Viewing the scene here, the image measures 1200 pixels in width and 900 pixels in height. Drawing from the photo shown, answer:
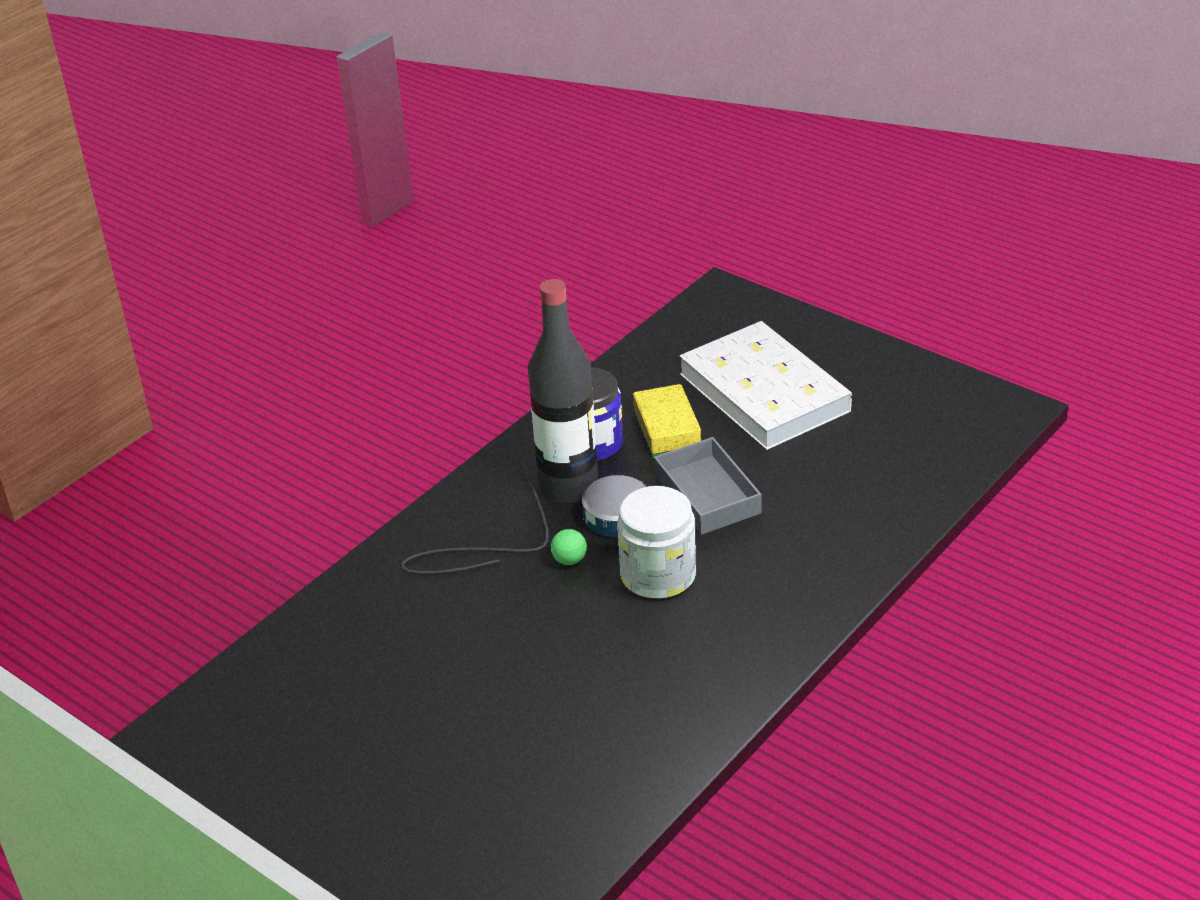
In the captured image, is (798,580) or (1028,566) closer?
(798,580)

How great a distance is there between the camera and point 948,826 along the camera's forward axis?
3070mm

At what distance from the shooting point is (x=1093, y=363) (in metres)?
4.02

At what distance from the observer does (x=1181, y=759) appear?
3.15m

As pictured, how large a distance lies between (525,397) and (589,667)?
195.3 centimetres

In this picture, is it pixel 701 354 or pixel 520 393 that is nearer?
pixel 701 354

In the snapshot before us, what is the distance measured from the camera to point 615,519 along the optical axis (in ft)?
7.41

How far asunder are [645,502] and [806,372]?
1.336ft

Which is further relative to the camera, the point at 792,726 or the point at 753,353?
the point at 792,726

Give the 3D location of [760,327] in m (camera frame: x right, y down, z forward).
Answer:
(0.219, -0.167, 2.550)

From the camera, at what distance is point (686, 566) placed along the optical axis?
2174mm

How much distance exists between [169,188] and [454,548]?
109.78 inches

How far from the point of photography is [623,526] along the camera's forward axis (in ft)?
7.06

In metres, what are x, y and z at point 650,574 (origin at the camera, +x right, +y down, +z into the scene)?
(0.058, 0.144, 2.163)

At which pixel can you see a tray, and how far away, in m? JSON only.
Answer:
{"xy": [709, 484], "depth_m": 2.344}

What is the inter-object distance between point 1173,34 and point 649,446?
261.7 centimetres

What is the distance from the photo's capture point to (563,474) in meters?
2.31

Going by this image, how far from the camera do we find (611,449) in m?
2.39

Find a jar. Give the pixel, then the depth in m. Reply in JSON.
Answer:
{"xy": [656, 542], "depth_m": 2.135}
